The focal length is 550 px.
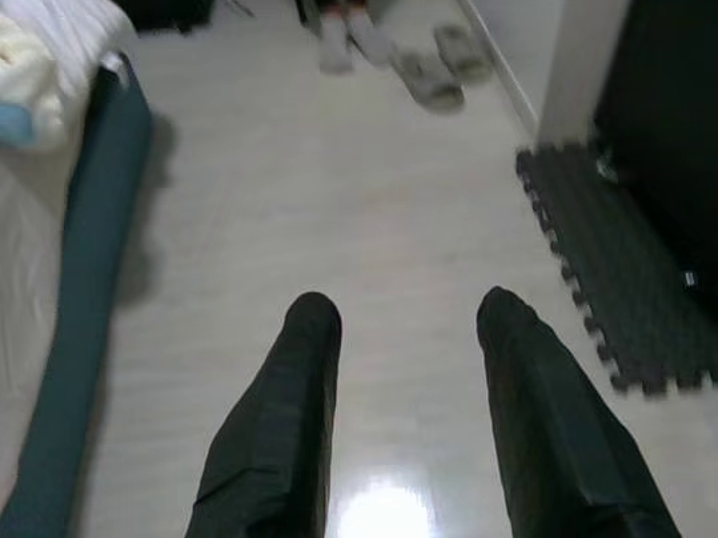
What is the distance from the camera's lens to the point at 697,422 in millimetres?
847

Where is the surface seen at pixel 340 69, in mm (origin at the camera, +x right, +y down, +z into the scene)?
(-51, -551, 1482)

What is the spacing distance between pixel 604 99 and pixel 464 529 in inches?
33.82

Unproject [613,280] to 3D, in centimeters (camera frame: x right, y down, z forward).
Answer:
(46.0, 2.0, 97.4)

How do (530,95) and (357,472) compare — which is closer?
(357,472)

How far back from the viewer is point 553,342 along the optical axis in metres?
0.085

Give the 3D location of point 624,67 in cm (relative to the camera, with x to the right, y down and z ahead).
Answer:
(50.0, -38.1, 100.1)

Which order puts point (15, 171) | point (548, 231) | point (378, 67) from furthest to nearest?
point (378, 67), point (548, 231), point (15, 171)

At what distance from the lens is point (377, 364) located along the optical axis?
0.949 m

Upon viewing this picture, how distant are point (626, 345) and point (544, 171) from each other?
0.424 meters

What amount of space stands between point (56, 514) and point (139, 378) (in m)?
0.235

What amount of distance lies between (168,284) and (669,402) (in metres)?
0.924

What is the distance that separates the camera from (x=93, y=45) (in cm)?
94.8

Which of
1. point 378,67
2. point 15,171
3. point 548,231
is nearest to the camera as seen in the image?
point 15,171

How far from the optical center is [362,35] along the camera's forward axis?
1.509 meters

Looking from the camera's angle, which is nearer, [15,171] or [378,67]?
[15,171]

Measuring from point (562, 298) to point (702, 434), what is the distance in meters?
0.299

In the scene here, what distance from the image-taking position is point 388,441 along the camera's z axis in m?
0.872

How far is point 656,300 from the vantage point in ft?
3.087

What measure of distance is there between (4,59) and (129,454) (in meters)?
0.618

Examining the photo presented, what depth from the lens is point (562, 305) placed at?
0.980 m

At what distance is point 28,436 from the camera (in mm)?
748
